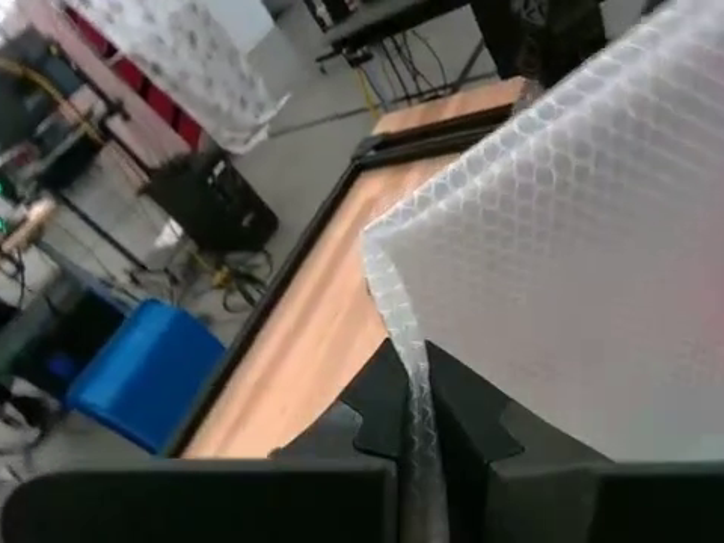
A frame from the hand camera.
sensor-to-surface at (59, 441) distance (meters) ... 2.6
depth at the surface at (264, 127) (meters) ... 4.0
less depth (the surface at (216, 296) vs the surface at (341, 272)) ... surface at (341, 272)
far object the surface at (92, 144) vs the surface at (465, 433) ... surface at (92, 144)
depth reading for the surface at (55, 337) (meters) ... 2.3
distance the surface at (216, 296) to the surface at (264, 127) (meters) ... 1.9
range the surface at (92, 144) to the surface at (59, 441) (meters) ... 1.6
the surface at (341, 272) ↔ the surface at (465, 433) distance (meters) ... 0.6
